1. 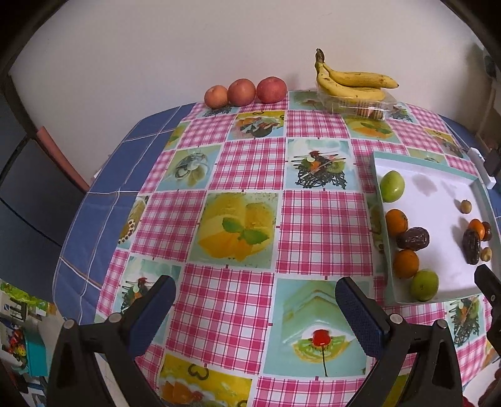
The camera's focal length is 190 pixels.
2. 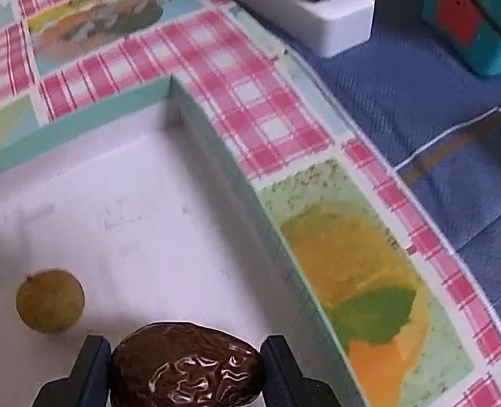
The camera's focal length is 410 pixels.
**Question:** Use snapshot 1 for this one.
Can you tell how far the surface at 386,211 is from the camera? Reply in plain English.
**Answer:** I'd estimate 22.3 cm.

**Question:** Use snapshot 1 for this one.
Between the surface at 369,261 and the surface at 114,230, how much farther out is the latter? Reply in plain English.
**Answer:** That's about 10.9 cm.

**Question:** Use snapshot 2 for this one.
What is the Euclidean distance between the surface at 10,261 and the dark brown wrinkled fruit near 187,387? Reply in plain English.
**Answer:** Estimated: 11.2 cm.

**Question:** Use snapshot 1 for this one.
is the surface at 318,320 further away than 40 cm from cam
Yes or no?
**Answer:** no

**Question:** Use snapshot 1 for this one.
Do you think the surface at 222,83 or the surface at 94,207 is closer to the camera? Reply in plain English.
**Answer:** The surface at 94,207 is the nearer one.

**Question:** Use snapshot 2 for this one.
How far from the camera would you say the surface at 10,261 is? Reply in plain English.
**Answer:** It's 15.9 cm away.

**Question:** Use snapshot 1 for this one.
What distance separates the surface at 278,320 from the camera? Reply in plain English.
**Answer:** That's 18.9 cm.

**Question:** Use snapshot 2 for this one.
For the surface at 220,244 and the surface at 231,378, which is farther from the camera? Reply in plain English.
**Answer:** It would be the surface at 220,244.

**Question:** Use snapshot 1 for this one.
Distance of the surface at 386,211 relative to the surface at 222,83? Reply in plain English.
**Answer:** 54.2 cm

